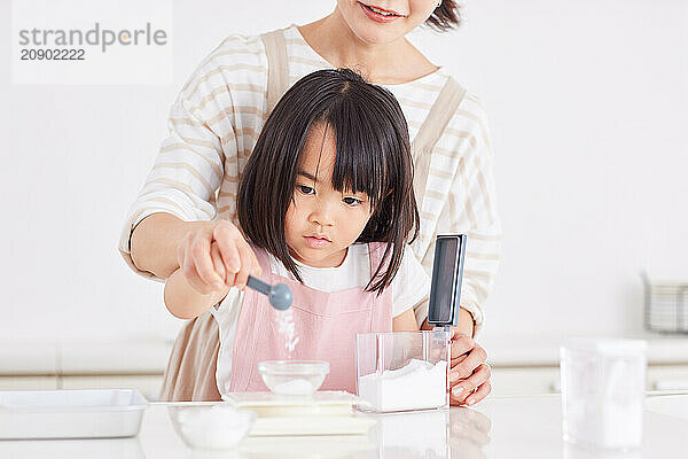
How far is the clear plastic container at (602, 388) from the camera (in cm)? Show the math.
Endpoints: (601, 339), (601, 450)
True span ≈ 9.5 cm
Apparent span = 450 - 339 = 111 px
Focal length ≈ 1500 px
Distance from the camera = focal length · true span / apparent span = 1500 · 9.5 / 111 = 128.4 cm
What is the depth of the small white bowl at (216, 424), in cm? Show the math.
Endpoints: (170, 419), (253, 419)
True span ≈ 7.0 cm
Apparent span = 253 - 170 = 83 px
Distance from the camera = focal length · true span / apparent span = 1500 · 7.0 / 83 = 126.5 cm
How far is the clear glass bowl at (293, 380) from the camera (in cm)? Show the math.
Endpoints: (258, 372), (329, 372)
True span ≈ 6.5 cm
Apparent span = 329 - 258 = 71 px
Distance from the camera = focal length · true span / apparent span = 1500 · 6.5 / 71 = 137.3 cm
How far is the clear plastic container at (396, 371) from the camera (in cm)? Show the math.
Endpoints: (355, 370), (448, 370)
True span ≈ 9.1 cm
Apparent span = 448 - 355 = 93 px
Distance from the camera = focal length · true span / apparent span = 1500 · 9.1 / 93 = 146.8 cm
